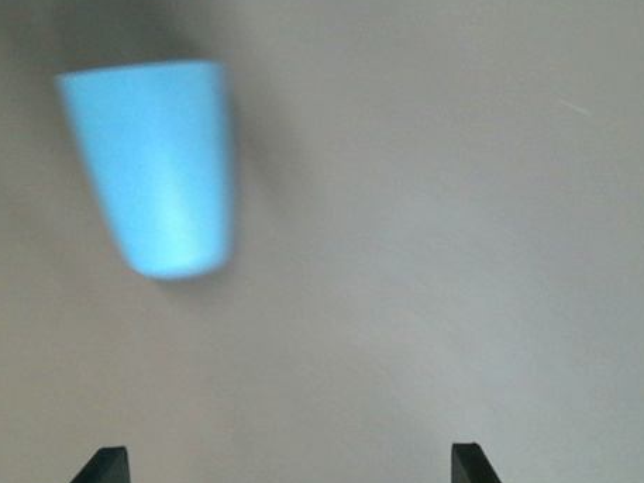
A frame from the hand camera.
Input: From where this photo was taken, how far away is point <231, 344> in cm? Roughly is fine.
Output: 36
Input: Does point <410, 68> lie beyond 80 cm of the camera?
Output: No
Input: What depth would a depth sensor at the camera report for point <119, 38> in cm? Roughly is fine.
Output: 32
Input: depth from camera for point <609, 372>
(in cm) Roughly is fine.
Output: 36
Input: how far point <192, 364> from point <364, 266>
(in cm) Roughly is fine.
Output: 13
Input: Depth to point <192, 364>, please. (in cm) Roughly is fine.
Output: 36
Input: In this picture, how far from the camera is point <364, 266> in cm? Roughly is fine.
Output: 35
